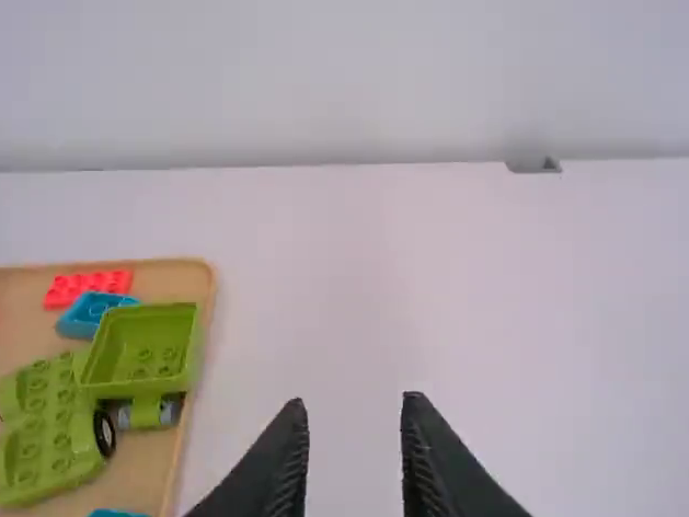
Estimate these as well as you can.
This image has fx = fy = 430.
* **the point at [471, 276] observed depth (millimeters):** 389
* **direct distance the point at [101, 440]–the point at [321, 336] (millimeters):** 160
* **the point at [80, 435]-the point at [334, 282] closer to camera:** point at [80, 435]
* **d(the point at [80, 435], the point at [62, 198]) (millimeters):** 341
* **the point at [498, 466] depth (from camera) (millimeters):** 262
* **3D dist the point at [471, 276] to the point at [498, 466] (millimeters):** 171
